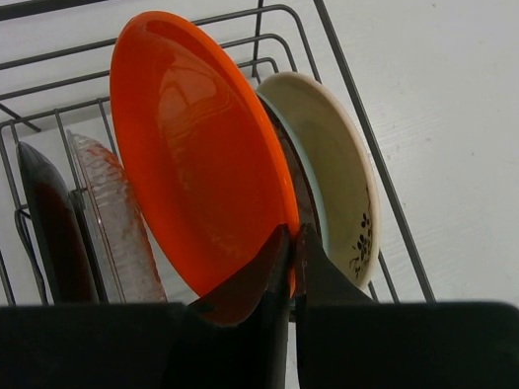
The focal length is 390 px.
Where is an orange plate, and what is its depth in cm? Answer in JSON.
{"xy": [203, 159], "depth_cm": 18.9}
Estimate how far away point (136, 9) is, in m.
0.328
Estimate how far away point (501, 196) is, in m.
0.369
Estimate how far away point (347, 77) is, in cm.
23.6
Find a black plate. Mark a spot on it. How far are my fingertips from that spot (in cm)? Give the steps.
Where the fingertips would meet: at (296, 233), depth ≈ 14.9 cm
Black plate: at (63, 253), depth ≈ 17.0 cm
Ahead = object depth - fingertip depth = 17.0 - 14.9 = 2.1 cm
Right of the fingertips ≈ -10.3 cm
Down from the fingertips ≈ 1.2 cm
Total distance = sqrt(ahead^2 + right^2 + down^2) = sqrt(2.1^2 + (-10.3)^2 + 1.2^2) = 10.6 cm
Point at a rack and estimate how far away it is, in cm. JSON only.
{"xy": [35, 122], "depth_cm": 30.0}
